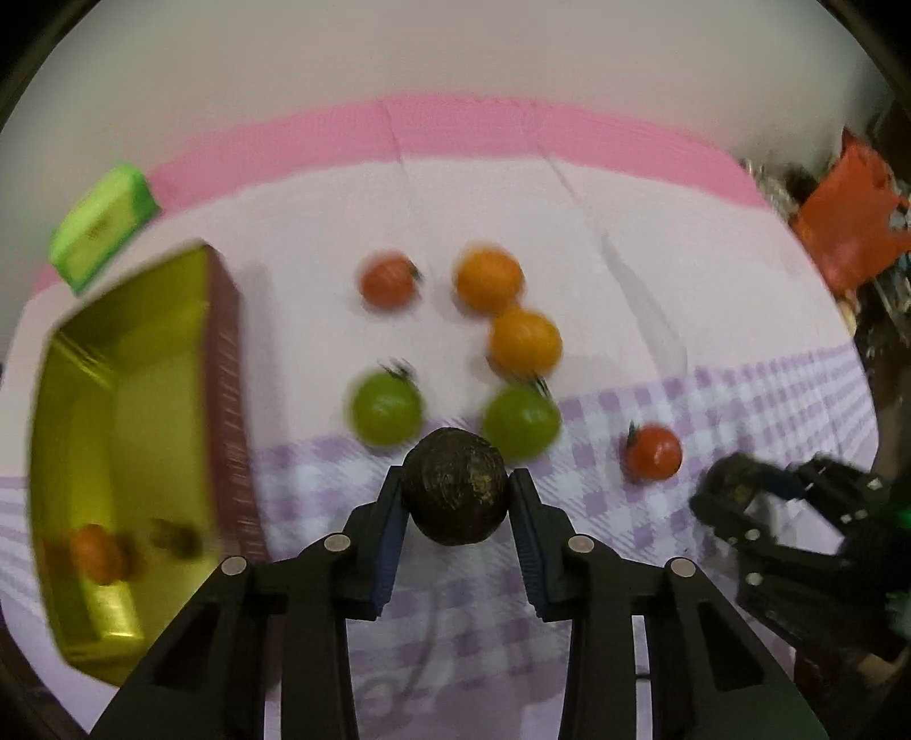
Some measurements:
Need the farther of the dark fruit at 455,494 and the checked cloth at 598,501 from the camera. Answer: the checked cloth
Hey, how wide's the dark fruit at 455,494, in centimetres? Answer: 3.5cm
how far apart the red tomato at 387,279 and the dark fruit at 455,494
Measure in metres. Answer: 0.125m
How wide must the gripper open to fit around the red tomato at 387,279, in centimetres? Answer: 3.5cm
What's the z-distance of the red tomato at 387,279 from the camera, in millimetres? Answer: 182mm
